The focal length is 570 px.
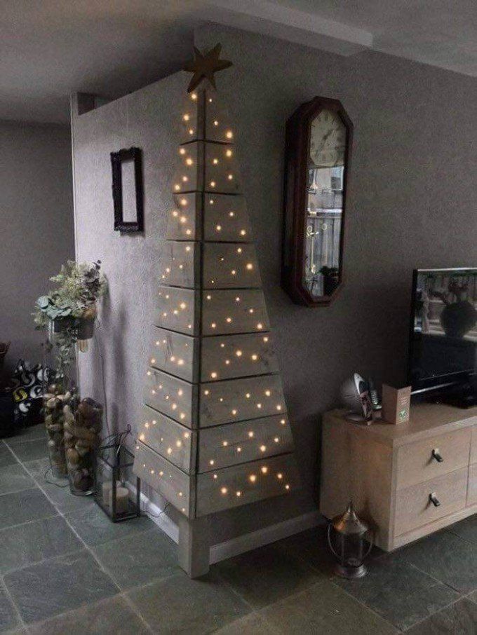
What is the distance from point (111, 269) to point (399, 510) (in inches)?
77.5

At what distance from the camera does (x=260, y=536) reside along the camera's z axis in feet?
8.96

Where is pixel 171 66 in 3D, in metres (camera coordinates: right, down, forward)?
(-0.36, -1.34, 3.04)

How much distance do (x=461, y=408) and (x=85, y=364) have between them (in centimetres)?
228

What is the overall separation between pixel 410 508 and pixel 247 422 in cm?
84

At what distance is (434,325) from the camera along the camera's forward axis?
2.86m

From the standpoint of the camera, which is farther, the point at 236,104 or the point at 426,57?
the point at 426,57

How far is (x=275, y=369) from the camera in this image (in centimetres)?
250

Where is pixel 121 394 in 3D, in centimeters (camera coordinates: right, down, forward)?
(-66, 44, 324)

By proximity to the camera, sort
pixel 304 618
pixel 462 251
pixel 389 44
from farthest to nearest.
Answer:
pixel 462 251 > pixel 389 44 > pixel 304 618

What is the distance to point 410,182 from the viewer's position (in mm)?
2975

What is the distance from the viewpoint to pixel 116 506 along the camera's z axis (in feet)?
9.69

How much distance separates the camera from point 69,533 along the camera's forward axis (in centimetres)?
283

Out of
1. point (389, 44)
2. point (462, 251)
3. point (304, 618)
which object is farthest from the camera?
point (462, 251)

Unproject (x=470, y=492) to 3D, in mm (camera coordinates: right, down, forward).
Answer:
(1145, 864, 2824)

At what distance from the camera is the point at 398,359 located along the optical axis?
311 centimetres

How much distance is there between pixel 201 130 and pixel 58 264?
2.80 m

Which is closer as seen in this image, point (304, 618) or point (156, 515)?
point (304, 618)

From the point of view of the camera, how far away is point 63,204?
4633 mm

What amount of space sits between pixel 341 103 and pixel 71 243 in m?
2.80

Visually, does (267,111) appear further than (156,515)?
No

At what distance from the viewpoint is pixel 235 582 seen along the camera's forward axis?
96.6 inches

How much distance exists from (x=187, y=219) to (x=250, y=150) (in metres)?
0.42
